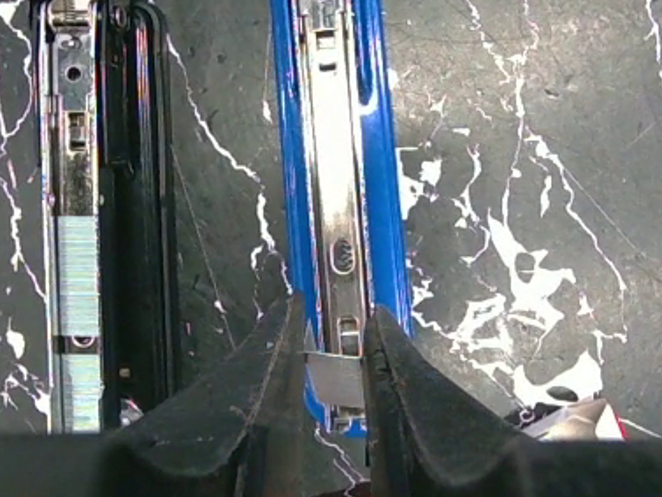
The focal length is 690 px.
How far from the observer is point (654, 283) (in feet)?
0.694

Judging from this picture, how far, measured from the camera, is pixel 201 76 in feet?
0.696

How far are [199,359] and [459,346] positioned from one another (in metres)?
0.084

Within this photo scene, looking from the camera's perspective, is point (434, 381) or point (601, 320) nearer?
point (434, 381)

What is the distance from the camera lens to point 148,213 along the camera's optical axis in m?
0.211

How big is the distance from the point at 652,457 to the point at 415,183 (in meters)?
0.182

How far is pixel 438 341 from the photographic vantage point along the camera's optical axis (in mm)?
219

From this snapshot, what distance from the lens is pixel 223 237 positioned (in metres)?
0.219

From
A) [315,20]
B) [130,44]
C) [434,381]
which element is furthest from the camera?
[130,44]

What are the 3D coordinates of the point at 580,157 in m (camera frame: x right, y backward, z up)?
(0.076, -0.208, 0.028)

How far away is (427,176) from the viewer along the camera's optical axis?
212mm

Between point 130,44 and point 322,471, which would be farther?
point 322,471

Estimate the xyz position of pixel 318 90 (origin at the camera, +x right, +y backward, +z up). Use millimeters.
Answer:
(-3, -182, 42)

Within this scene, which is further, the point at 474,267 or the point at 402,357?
the point at 474,267

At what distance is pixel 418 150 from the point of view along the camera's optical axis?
21.1 cm

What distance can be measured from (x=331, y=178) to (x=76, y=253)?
0.074m

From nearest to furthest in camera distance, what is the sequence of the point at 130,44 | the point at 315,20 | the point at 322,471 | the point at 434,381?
the point at 434,381
the point at 315,20
the point at 130,44
the point at 322,471

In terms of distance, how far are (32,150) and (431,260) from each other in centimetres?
13.1

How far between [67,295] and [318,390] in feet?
0.250

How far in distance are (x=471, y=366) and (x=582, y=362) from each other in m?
0.035

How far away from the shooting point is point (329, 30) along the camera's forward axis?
7.05 inches

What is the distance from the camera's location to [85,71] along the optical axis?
18.6cm

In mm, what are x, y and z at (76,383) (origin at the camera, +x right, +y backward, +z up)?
(-72, -196, -38)
